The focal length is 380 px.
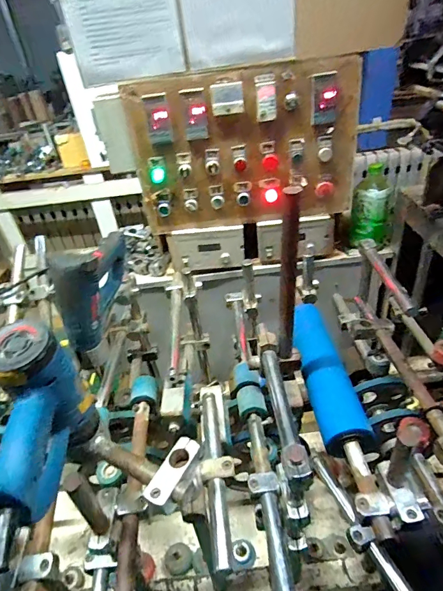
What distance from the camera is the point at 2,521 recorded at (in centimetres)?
29.5

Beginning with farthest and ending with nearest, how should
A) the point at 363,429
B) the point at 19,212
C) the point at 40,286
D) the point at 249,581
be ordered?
the point at 19,212, the point at 40,286, the point at 249,581, the point at 363,429

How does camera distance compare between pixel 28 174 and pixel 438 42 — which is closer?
pixel 438 42

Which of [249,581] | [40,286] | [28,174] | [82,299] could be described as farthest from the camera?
[28,174]

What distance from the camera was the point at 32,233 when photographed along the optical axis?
226.8 cm

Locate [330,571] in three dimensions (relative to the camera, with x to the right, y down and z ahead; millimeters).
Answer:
(200, 508, 699)

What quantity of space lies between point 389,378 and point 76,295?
0.641 metres

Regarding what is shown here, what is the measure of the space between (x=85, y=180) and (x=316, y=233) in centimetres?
155.5

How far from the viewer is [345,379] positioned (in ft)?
2.147

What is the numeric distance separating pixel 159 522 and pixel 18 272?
0.638 metres

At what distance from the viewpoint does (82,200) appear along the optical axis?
6.943 ft

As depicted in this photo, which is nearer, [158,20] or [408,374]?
[408,374]

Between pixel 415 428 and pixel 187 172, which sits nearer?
pixel 415 428

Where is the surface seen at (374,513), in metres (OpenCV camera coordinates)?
(0.197, 0.281, 0.491)

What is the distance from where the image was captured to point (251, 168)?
33.66 inches

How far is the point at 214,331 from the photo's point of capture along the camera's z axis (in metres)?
1.280

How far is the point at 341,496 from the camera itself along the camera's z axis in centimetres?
64.4

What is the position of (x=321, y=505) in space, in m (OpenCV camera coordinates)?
(0.213, 0.449, 0.810)

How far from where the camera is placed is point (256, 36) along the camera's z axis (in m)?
0.748

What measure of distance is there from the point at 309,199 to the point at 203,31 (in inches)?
15.91

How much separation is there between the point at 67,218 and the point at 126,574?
7.331 ft

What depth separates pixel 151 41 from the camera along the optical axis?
734 mm

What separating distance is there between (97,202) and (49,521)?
1818 mm
